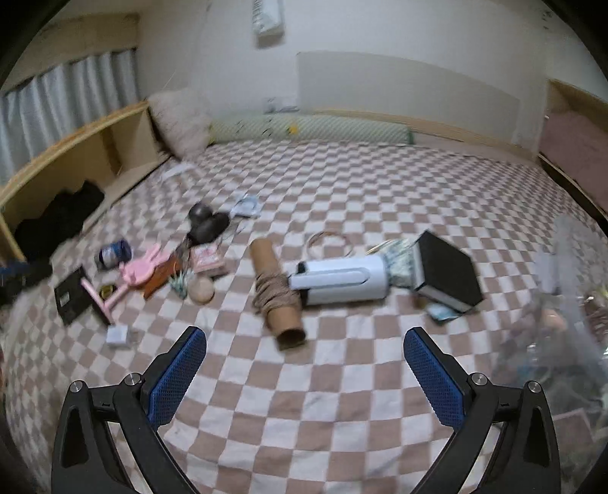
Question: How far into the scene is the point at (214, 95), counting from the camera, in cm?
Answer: Around 92.3 cm.

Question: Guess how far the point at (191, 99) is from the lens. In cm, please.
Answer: Around 79.6 cm.

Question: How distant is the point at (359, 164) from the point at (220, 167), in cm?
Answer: Around 46.9 cm.

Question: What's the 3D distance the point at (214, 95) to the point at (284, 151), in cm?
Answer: Around 54.5 cm.

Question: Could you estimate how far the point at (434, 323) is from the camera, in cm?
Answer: Around 29.2 cm.

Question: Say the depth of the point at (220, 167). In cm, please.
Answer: Around 75.2 cm.

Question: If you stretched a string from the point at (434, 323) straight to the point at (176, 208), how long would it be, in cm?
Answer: Around 63.7 cm.

